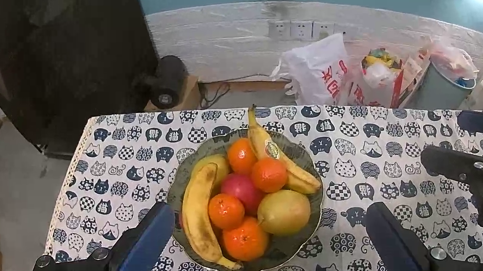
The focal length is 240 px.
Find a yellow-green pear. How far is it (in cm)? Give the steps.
Position in the image: (285, 211)
Edges: (257, 212), (311, 212)
Size in pixels = 311 - 257 = 54 px
Actual size ≈ 7.1 cm
Distance from the camera = focal length · actual size / size in pixels = 240 · 7.1 / 54 = 31.6 cm
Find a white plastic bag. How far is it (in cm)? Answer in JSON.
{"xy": [320, 72], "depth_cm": 80.1}
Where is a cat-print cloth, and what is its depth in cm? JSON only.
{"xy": [347, 265], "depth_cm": 28.7}
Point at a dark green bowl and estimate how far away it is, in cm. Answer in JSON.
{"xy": [305, 154], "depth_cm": 36.4}
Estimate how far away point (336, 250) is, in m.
0.302
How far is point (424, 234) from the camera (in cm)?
32.0
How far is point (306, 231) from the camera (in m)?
0.296
